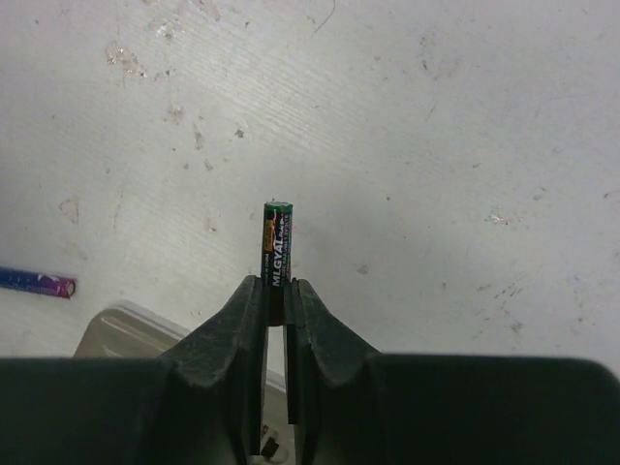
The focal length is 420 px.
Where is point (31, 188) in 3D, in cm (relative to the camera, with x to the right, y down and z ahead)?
(-14.2, -2.3, 20.4)

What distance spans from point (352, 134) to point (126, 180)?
0.116 metres

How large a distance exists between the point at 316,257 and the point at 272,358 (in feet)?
0.200

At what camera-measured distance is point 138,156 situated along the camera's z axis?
0.206m

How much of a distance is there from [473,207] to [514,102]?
5.6 cm

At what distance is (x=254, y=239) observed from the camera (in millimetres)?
217

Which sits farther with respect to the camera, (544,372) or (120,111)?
(120,111)

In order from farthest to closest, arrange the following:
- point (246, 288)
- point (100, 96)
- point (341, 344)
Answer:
point (100, 96) → point (246, 288) → point (341, 344)

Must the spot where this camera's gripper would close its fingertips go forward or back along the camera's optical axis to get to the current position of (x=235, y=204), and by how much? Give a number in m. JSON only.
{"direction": "forward", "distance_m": 0.064}

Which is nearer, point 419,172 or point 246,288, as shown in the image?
point 246,288

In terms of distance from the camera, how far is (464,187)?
0.220 meters

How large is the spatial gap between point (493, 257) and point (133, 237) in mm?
189

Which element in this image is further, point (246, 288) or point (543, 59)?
point (543, 59)

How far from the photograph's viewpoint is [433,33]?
20.6 cm

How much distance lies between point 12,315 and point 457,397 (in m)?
0.252

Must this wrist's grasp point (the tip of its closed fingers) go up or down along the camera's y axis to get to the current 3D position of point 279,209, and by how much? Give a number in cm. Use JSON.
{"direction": "up", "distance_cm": 2.5}

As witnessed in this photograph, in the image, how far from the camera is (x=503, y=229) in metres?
0.225

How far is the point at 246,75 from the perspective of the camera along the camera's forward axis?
0.666 feet

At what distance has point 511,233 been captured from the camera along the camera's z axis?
22.6cm

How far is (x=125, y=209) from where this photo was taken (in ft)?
0.688

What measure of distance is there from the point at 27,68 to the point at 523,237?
0.265 m

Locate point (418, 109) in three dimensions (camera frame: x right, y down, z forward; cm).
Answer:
(5.3, -6.1, 21.2)

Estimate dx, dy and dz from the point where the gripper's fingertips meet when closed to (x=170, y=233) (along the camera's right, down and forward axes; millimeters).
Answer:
(-60, -17, 64)

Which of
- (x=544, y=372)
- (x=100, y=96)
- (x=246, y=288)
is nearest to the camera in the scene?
(x=544, y=372)

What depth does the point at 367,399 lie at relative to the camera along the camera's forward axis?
38 millimetres

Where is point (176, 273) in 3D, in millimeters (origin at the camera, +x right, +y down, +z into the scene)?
(-70, 22, 217)

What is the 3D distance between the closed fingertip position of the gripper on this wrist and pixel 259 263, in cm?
7.2
